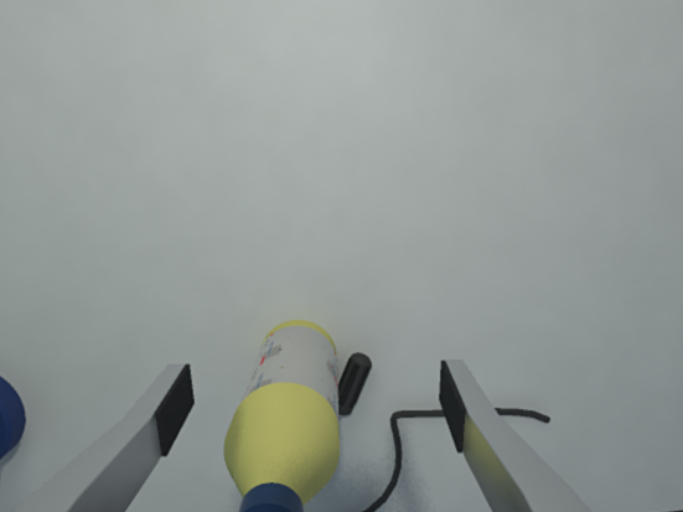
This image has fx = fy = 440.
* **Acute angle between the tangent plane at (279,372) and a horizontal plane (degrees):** 90
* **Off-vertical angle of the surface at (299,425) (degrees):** 28
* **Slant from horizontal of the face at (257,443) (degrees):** 62
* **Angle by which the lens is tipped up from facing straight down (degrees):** 11
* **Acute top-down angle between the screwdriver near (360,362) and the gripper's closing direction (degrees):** 68
